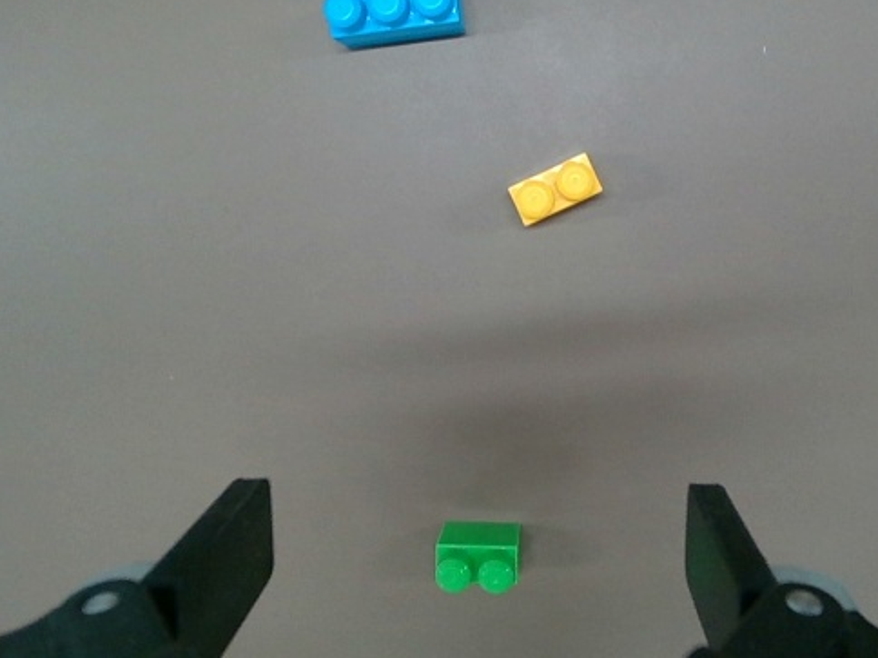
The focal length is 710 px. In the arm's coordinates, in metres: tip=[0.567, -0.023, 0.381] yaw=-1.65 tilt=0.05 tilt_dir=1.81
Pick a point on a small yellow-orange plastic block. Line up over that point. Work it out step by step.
Small yellow-orange plastic block: at (552, 191)
Going straight down, the gripper lands at: (538, 259)
Offset right in the image ≈ 0.013 m
Offset up in the image ≈ 0.055 m
Image right, in the arm's axes = (cos(yaw), sin(yaw)) = (cos(-1.65), sin(-1.65)) = (-0.079, -0.997)
Image up, in the arm's axes = (-sin(yaw), cos(yaw)) = (0.997, -0.079)
Move = offset right * image right + offset up * image up = 0.013 * (-0.079, -0.997) + 0.055 * (0.997, -0.079) = (0.054, -0.017) m
Target = tip + move = (0.567, -0.023) + (0.054, -0.017) = (0.621, -0.040) m
Length of the move = sqrt(0.054^2 + (-0.017)^2) = 0.057 m
Lined up before moving (within 0.02 m)? 0.057 >= 0.02, so no
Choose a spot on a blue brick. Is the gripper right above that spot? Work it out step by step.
Blue brick: at (387, 13)
Going straight down, the gripper lands at: (538, 259)
Offset right in the image ≈ -0.101 m
Offset up in the image ≈ 0.182 m
Image right, in the arm's axes = (cos(yaw), sin(yaw)) = (cos(-1.65), sin(-1.65)) = (-0.079, -0.997)
Image up, in the arm's axes = (-sin(yaw), cos(yaw)) = (0.997, -0.079)
Move = offset right * image right + offset up * image up = -0.101 * (-0.079, -0.997) + 0.182 * (0.997, -0.079) = (0.189, 0.086) m
Target = tip + move = (0.567, -0.023) + (0.189, 0.086) = (0.756, 0.063) m
Length of the move = sqrt(0.189^2 + 0.086^2) = 0.208 m
Lined up (within 0.02 m)? 0.208 >= 0.02, so no
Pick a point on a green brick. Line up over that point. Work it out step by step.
Green brick: at (476, 550)
Going straight down, the gripper lands at: (538, 259)
Offset right in the image ≈ -0.050 m
Offset up in the image ≈ -0.215 m
Image right, in the arm's axes = (cos(yaw), sin(yaw)) = (cos(-1.65), sin(-1.65)) = (-0.079, -0.997)
Image up, in the arm's axes = (-sin(yaw), cos(yaw)) = (0.997, -0.079)
Move = offset right * image right + offset up * image up = -0.050 * (-0.079, -0.997) + (-0.215) * (0.997, -0.079) = (-0.210, 0.067) m
Target = tip + move = (0.567, -0.023) + (-0.210, 0.067) = (0.357, 0.044) m
Length of the move = sqrt((-0.210)^2 + 0.067^2) = 0.220 m
Lined up before moving (within 0.02 m)? 0.220 >= 0.02, so no
